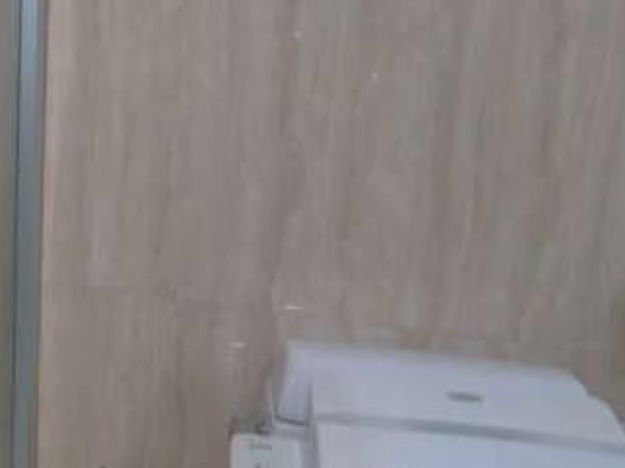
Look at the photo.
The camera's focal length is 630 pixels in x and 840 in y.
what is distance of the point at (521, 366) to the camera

97.5 centimeters

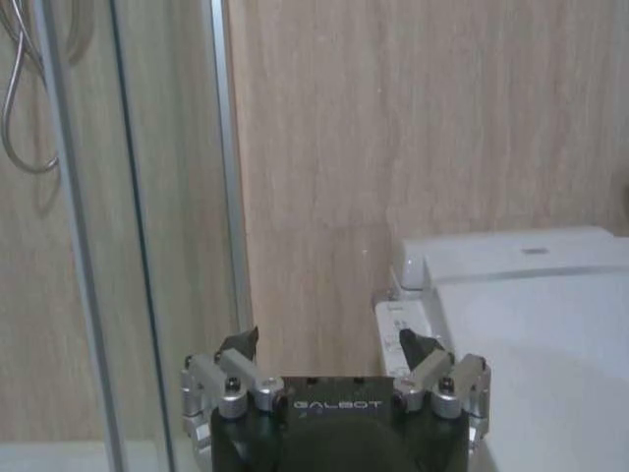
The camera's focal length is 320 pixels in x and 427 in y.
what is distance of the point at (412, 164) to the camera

79.0 centimeters

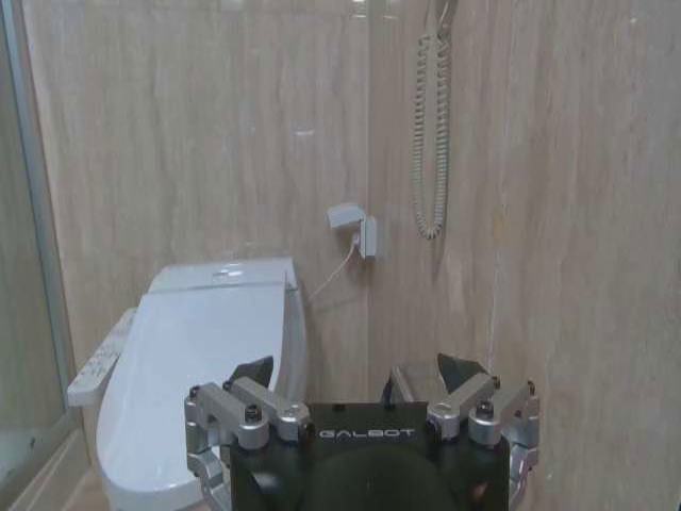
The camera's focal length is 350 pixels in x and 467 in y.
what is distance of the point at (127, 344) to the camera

80.9 centimeters

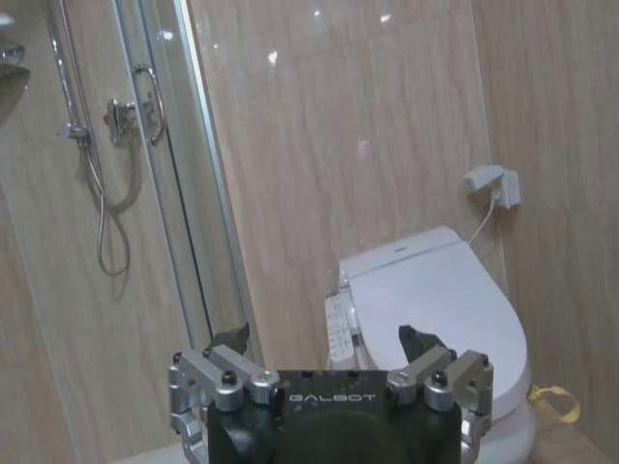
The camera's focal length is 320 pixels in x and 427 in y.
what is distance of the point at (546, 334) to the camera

113.9 centimeters

